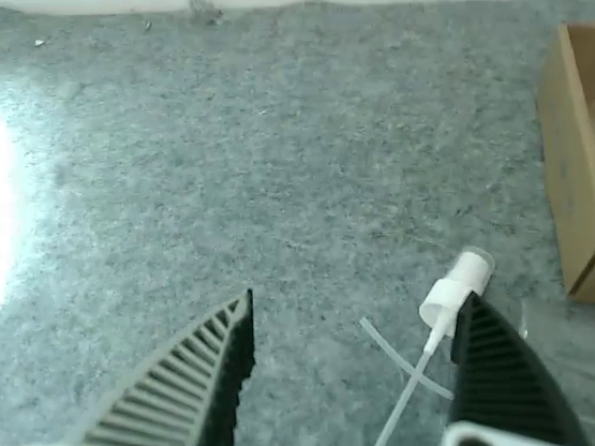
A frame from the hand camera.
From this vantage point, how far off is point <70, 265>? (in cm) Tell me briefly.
26 centimetres, roughly.

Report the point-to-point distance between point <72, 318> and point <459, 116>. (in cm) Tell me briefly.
The distance is about 24 centimetres.

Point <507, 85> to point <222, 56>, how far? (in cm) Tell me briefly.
approx 19 centimetres

